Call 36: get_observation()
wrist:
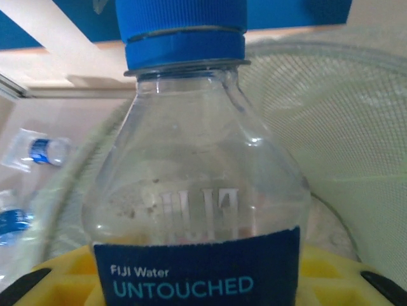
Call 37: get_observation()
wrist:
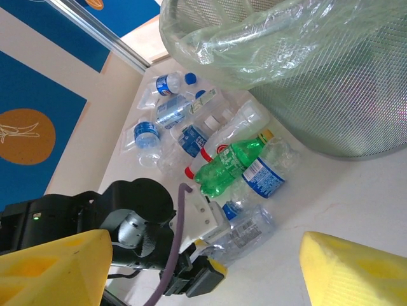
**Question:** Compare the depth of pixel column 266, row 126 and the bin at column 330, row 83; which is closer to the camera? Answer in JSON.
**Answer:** {"result": "bin at column 330, row 83"}

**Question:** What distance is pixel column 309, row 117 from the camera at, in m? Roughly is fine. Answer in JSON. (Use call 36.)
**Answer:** {"result_m": 0.19}

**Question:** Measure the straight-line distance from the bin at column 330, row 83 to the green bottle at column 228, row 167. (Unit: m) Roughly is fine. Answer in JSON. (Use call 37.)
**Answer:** {"result_m": 0.24}

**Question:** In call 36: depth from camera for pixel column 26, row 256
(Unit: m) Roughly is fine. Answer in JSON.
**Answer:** {"result_m": 0.15}

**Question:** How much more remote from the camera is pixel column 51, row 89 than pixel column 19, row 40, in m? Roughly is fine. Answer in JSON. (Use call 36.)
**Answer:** {"result_m": 0.17}

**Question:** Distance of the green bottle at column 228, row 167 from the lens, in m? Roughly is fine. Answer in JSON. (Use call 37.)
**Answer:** {"result_m": 0.43}

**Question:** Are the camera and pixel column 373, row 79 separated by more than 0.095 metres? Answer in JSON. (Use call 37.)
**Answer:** {"result": true}

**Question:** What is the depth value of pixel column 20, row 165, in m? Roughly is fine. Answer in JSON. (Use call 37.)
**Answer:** {"result_m": 0.70}

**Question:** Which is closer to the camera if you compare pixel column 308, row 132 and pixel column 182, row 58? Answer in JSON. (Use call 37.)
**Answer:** {"result": "pixel column 182, row 58"}

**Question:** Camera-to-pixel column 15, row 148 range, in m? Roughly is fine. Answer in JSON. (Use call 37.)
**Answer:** {"result_m": 0.69}

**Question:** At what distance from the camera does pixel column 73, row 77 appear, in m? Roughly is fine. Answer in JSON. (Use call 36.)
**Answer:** {"result_m": 0.60}

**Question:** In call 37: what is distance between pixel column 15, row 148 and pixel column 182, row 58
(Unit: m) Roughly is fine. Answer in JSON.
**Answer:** {"result_m": 0.70}

